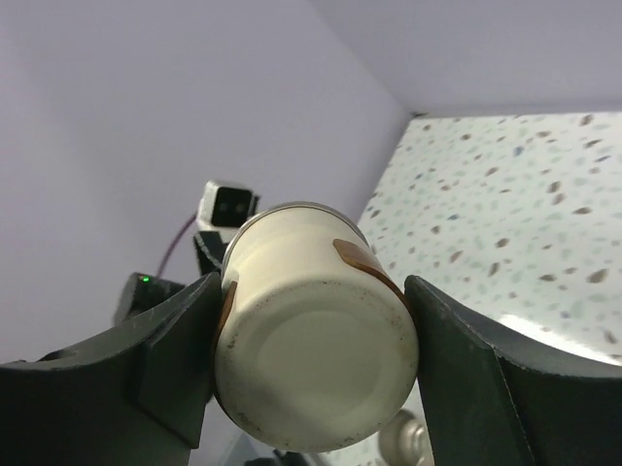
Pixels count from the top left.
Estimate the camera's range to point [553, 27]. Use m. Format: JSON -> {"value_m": 0.500}
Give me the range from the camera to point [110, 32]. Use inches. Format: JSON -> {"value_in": 22.8}
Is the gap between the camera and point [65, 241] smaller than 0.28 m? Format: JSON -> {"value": false}
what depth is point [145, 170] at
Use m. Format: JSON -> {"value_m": 0.648}
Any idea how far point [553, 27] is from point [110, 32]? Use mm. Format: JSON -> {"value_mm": 636}
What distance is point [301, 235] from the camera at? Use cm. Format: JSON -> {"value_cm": 13.5}
